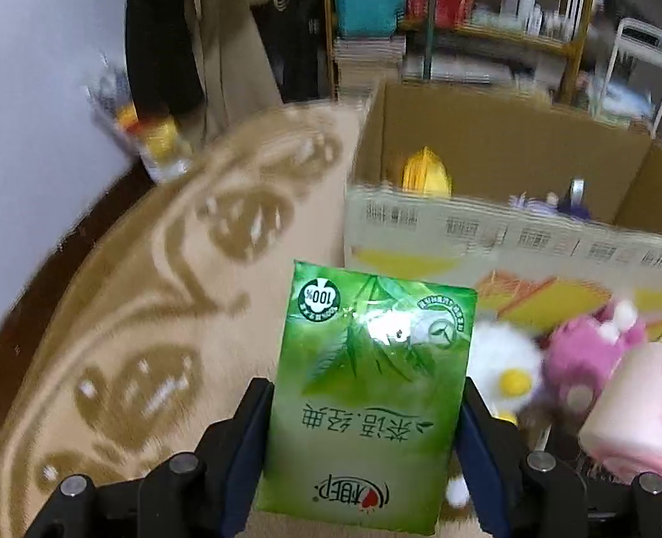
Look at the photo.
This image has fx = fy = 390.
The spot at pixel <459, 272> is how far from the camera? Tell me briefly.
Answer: Roughly 8.2 inches.
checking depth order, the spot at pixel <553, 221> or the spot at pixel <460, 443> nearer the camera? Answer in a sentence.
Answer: It looks like the spot at pixel <460, 443> is nearer.
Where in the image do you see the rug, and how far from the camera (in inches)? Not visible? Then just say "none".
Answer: <113, 379>, 10.1 inches
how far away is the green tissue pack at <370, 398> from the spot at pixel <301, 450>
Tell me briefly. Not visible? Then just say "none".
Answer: Best guess: 0.9 inches.
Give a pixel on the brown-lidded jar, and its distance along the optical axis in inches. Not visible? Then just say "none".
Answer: none
